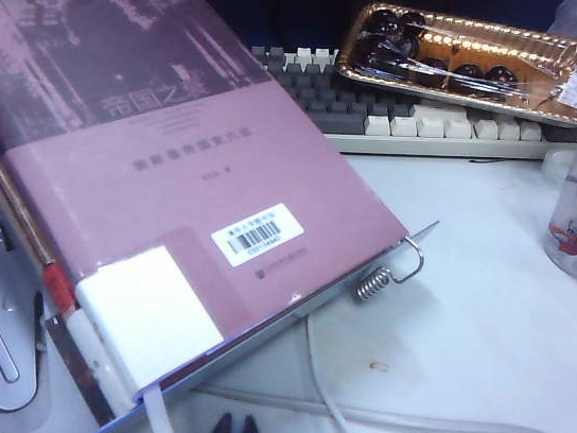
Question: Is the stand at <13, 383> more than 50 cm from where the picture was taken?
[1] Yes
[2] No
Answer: 2

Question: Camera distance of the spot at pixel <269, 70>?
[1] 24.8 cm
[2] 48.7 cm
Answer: 2

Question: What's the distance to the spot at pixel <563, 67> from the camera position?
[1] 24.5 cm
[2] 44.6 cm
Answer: 2

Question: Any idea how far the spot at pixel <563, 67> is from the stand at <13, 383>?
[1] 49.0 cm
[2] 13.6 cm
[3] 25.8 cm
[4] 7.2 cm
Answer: 1

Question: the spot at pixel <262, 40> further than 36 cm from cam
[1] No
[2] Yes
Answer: 2

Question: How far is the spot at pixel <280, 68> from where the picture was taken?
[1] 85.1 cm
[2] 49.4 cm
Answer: 2

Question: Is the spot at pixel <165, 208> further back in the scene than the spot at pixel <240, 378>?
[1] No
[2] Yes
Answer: 1

